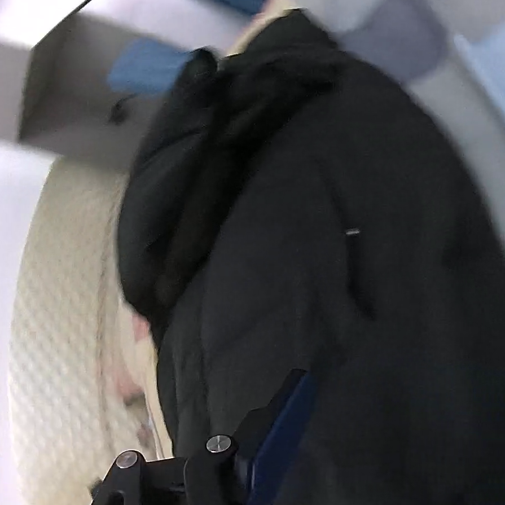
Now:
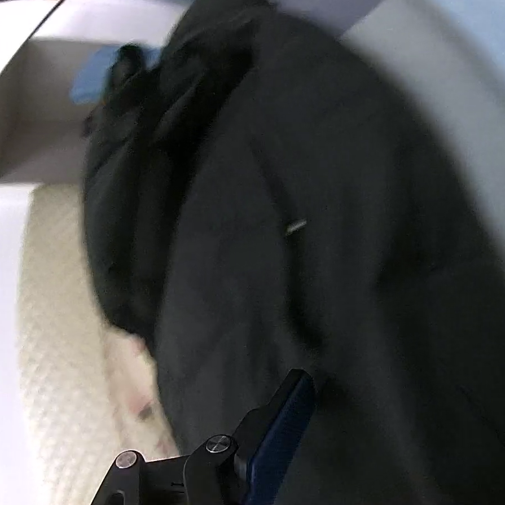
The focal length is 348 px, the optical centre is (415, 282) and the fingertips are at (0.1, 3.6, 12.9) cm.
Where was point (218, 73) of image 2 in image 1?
[288, 94]
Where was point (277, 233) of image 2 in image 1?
[335, 234]
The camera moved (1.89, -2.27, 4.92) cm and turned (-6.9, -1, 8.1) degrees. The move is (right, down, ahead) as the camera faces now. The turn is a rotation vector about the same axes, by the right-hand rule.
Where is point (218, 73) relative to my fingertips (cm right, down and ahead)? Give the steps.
Same point in image 1: (288, 94)
Lens distortion: too large to triangulate
Estimated depth ≈ 20.1 cm
Right of the camera ≈ -15.4 cm
Down from the camera ≈ -16.3 cm
From the fingertips = (right, down, depth) − fingertips = (-15.4, -16.3, 20.1) − (0.1, 3.6, 12.9) = (-15.5, -19.9, 7.2) cm
Between the fingers? no
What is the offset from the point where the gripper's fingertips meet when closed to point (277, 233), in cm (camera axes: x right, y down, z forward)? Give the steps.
Same point in image 1: (335, 234)
Lens distortion: too large to triangulate
Estimated depth ≈ 15.1 cm
Right of the camera ≈ -6.4 cm
Down from the camera ≈ -2.3 cm
From the fingertips = (right, down, depth) − fingertips = (-6.4, -2.3, 15.1) − (0.1, 3.6, 12.9) = (-6.5, -5.9, 2.2) cm
Between the fingers? no
